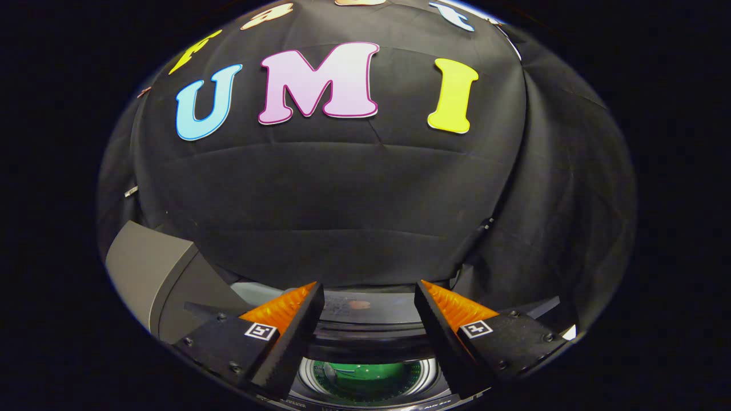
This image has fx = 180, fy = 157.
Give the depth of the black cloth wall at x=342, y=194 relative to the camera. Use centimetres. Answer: Roughly 49.3 cm.
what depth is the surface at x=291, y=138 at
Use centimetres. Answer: About 40.9 cm from the camera.
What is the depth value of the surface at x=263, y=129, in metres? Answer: 0.381 m.
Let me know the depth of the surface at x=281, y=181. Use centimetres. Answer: Roughly 46.2 cm from the viewpoint.
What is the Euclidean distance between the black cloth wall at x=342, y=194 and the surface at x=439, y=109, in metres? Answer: They're about 0.374 m apart.
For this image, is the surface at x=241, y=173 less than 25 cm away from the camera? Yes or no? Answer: no
